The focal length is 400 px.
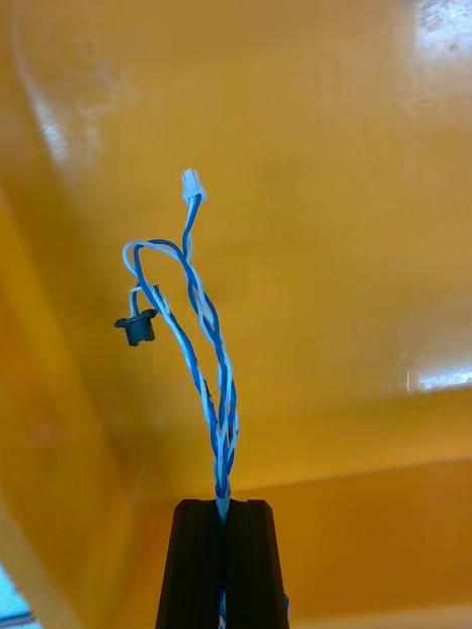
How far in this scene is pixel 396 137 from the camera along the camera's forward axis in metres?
0.143

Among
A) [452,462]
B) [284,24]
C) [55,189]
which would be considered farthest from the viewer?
[452,462]

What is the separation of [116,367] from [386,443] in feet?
0.449

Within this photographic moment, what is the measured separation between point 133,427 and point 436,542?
5.79 inches

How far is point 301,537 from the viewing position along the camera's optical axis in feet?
0.616

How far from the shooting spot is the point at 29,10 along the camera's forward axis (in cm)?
12.7

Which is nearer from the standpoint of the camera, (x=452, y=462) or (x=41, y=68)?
(x=41, y=68)

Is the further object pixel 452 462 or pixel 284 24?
pixel 452 462

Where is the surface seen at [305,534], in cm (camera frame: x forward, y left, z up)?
(18.9, -3.3, -10.5)

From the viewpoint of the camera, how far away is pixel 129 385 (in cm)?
18.6

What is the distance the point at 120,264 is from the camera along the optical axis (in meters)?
0.162

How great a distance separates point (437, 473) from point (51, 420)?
0.616 ft

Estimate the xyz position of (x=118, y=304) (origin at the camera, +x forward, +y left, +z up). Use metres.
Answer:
(0.169, 0.050, 0.004)

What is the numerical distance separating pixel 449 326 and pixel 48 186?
0.173 metres

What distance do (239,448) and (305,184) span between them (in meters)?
0.129

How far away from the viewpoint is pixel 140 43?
13.1 cm

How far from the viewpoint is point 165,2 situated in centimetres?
12.7

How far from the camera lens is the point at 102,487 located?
0.634ft

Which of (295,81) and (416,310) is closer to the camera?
(295,81)

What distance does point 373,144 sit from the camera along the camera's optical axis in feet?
0.471

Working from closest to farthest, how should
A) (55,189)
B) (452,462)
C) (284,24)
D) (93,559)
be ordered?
(284,24), (55,189), (93,559), (452,462)

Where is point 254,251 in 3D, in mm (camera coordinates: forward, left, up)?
(159, -7, 25)

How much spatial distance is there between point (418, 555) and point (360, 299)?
0.113 meters
